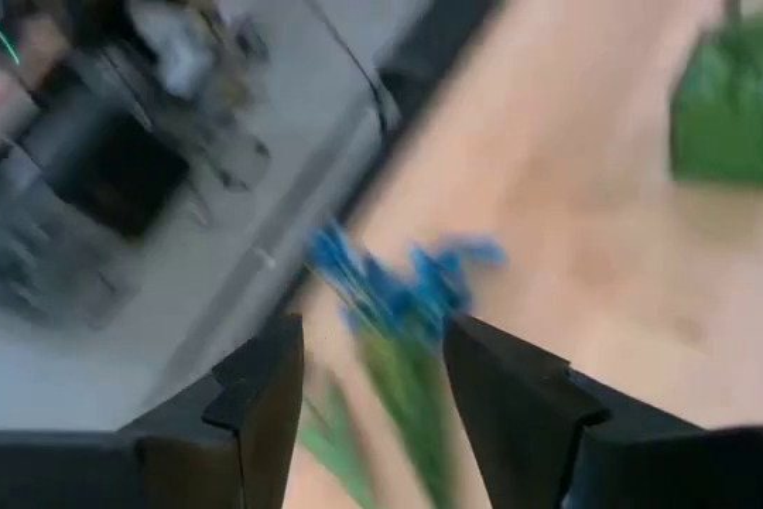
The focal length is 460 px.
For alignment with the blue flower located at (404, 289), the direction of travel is right.
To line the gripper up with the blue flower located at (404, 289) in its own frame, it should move 4.0 cm right and 6.9 cm down.
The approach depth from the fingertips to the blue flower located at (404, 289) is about 18.8 cm.
